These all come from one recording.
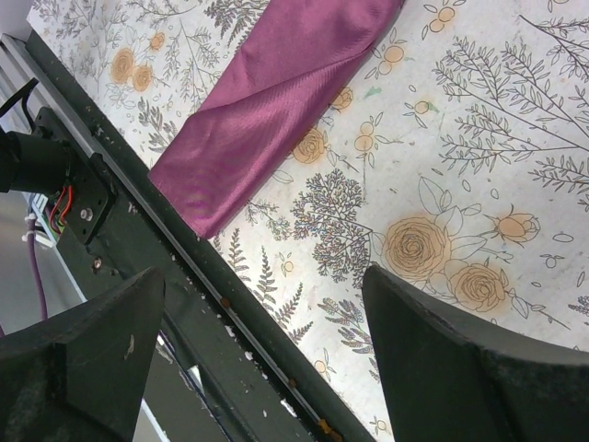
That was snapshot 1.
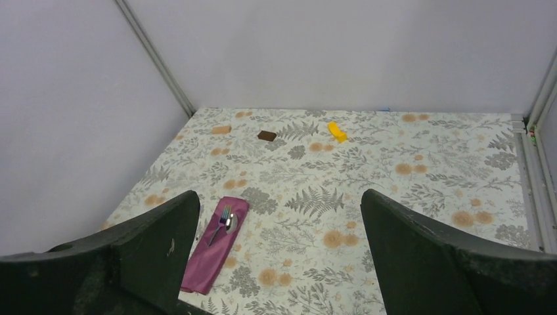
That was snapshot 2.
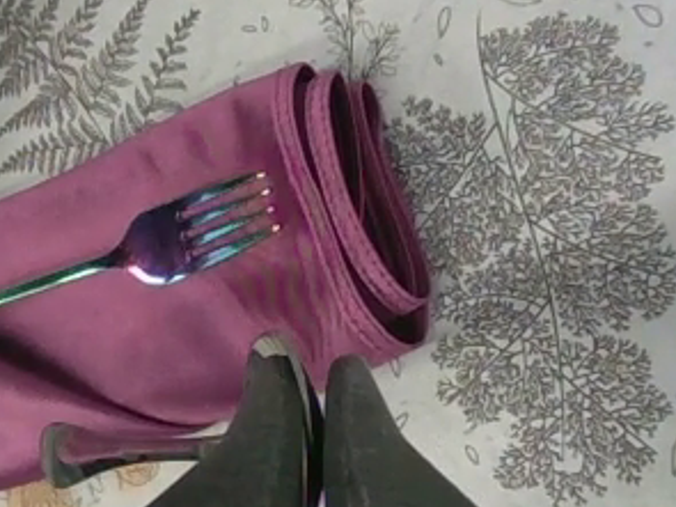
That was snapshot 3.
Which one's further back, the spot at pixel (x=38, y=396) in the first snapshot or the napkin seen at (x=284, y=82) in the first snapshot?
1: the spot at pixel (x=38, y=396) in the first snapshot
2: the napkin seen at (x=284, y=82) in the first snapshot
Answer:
2: the napkin seen at (x=284, y=82) in the first snapshot
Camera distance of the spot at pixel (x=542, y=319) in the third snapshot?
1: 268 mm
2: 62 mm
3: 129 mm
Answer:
1: 268 mm
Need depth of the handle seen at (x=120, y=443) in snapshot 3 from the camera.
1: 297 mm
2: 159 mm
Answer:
1: 297 mm
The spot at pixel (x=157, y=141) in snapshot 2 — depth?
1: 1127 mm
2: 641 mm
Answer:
1: 1127 mm
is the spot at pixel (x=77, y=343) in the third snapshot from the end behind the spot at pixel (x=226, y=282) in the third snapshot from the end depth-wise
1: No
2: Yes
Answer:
1: No
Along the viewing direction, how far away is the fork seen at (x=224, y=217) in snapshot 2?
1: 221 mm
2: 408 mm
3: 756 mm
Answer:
3: 756 mm
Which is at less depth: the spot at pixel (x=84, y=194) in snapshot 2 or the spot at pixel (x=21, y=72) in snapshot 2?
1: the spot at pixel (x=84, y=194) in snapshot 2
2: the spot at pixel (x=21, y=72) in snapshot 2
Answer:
2: the spot at pixel (x=21, y=72) in snapshot 2
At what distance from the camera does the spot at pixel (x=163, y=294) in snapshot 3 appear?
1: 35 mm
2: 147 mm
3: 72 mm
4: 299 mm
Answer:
4: 299 mm
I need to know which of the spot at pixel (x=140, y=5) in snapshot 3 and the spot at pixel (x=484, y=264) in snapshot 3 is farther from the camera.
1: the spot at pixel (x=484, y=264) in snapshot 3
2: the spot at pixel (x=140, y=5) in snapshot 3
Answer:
2: the spot at pixel (x=140, y=5) in snapshot 3
